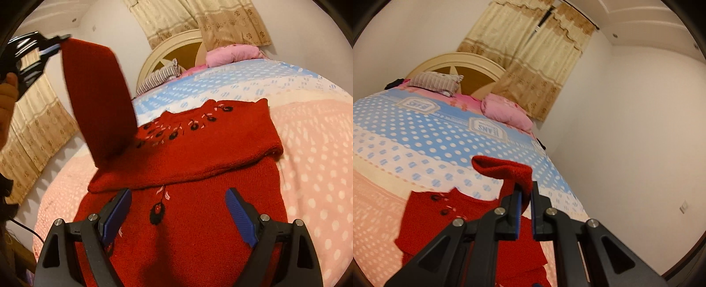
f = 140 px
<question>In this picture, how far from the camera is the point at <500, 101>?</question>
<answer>141.9 centimetres</answer>
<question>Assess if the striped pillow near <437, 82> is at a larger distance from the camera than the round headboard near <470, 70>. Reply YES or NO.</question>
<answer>NO</answer>
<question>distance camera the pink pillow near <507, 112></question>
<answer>125.6 centimetres</answer>
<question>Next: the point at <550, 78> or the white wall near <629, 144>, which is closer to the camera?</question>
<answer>the white wall near <629, 144></answer>
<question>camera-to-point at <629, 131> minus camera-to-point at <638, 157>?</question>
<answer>15.4 centimetres</answer>
